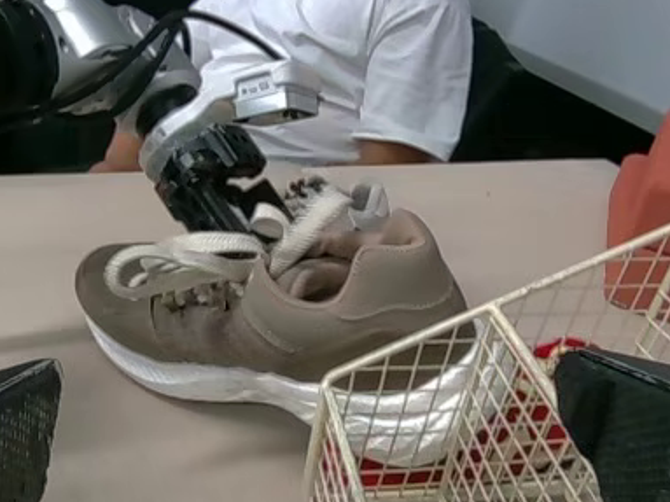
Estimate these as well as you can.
line length the basket at pixel [397, 408] to the white shirt at pixel [345, 23] = 72.8 centimetres
the point at [307, 200] to the point at [74, 499] straight line = 19.1 centimetres
camera proximity the basket at pixel [397, 408] vs the white shirt at pixel [345, 23] = the basket
camera-to-point at [228, 228] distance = 36.1 centimetres
